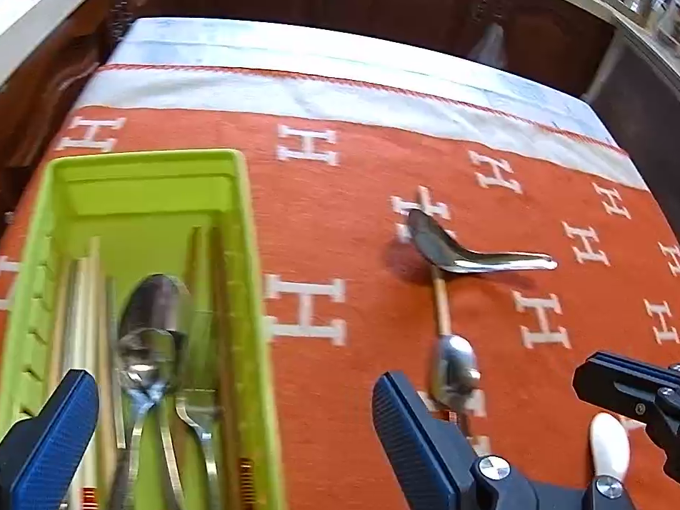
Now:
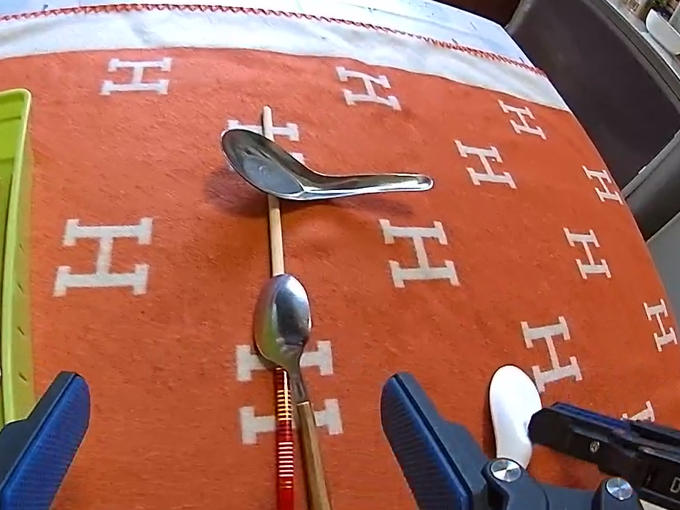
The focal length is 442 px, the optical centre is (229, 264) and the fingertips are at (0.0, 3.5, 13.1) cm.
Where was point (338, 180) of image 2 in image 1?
[482, 256]
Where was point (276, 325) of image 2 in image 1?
[444, 376]
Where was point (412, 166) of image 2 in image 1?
[533, 245]
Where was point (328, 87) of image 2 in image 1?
[465, 170]
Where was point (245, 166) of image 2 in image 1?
[418, 241]
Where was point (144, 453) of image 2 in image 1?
[343, 478]
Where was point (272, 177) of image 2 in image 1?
[436, 251]
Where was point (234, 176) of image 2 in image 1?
[405, 248]
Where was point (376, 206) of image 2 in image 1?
[511, 279]
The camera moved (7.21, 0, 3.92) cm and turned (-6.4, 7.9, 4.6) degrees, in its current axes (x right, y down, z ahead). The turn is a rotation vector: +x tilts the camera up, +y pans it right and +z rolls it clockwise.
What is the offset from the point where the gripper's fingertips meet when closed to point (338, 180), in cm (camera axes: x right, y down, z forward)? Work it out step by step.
In image 1: (482, 256)
Lens distortion: too large to triangulate
Estimated depth ≈ 24.6 cm
Right of the camera ≈ 6.3 cm
Down from the camera ≈ -4.9 cm
From the fingertips = (right, down, depth) - fingertips = (6.3, -4.9, 24.6) - (0.0, 3.5, 13.1) = (6.3, -8.4, 11.5) cm
Is that point where the fingertips would close? no
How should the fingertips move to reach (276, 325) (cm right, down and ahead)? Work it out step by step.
In image 1: (444, 376)
Lens distortion: too large to triangulate
Estimated depth ≈ 19.5 cm
Right of the camera = (x - centre x) * depth / focal length = (276 - 229) * 19.5 / 442 = 2.1 cm
Down from the camera = (y - centre y) * depth / focal length = (325 - 264) * 19.5 / 442 = 2.7 cm
From the fingertips = (right, down, depth) - fingertips = (2.1, 2.7, 19.5) - (0.0, 3.5, 13.1) = (2.1, -0.8, 6.4) cm
Is that point where the fingertips would close? no
